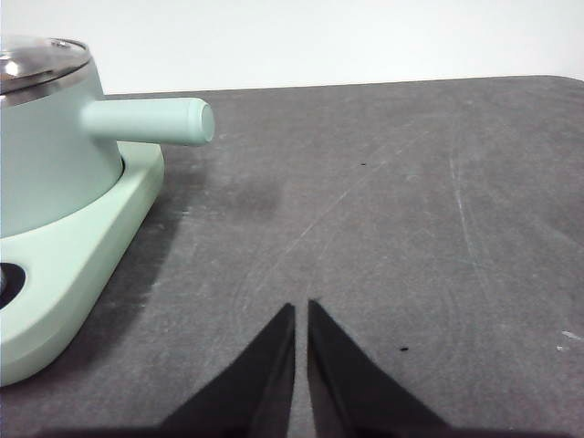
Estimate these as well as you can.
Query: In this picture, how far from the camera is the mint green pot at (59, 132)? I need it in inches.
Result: 10.4
